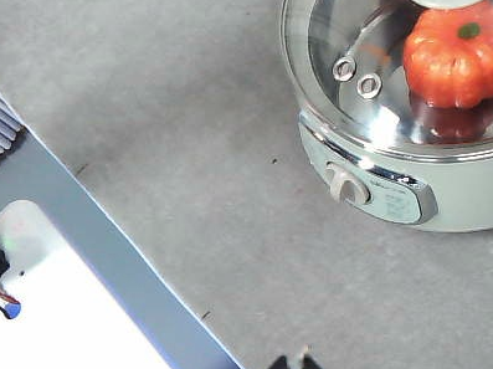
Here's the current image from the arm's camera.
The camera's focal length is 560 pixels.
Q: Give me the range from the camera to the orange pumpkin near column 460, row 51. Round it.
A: Its depth is about 39 cm.
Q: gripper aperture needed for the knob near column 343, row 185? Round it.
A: It measures about 3 cm.
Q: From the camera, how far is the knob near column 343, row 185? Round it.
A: Close to 39 cm.
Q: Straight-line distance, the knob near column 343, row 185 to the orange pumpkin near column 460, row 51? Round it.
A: About 12 cm.
